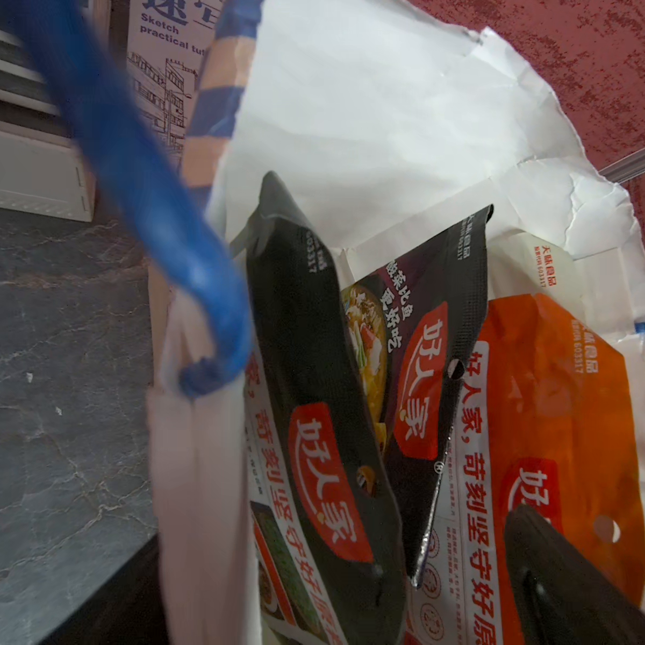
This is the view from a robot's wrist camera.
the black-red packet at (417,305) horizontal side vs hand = right
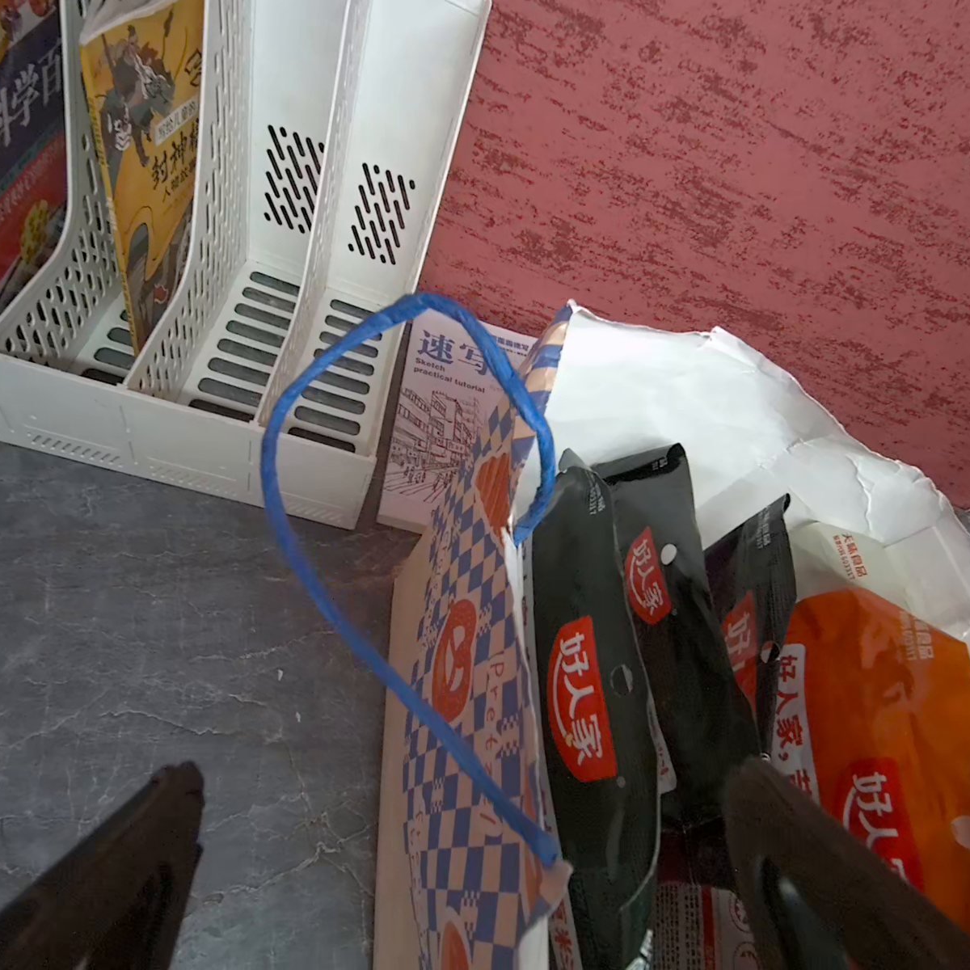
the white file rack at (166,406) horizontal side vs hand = left
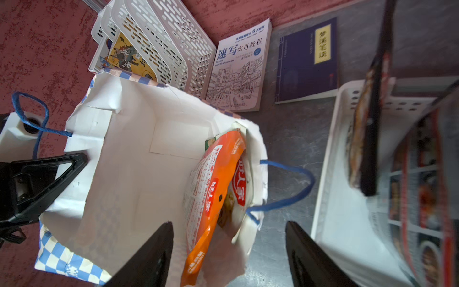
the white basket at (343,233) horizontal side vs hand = right
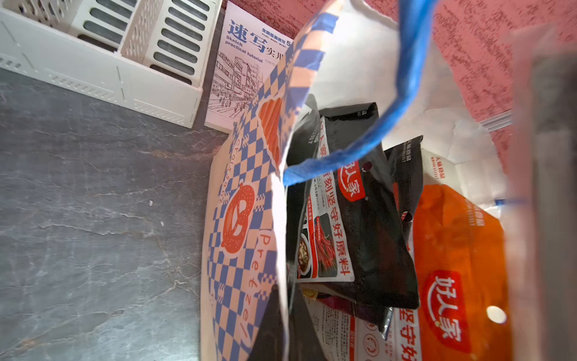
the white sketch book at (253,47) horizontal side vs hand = left
